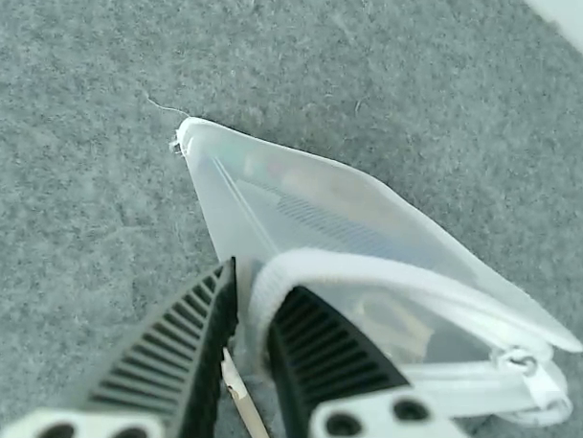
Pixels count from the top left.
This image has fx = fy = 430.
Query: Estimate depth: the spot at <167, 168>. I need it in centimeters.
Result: approximately 30.1 centimeters
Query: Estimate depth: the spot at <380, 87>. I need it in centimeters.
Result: approximately 37.2 centimeters
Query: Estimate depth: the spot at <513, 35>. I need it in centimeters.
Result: approximately 42.8 centimeters
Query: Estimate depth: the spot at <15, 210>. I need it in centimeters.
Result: approximately 26.7 centimeters
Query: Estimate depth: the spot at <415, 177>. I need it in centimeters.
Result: approximately 37.1 centimeters
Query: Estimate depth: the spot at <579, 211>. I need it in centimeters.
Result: approximately 43.7 centimeters
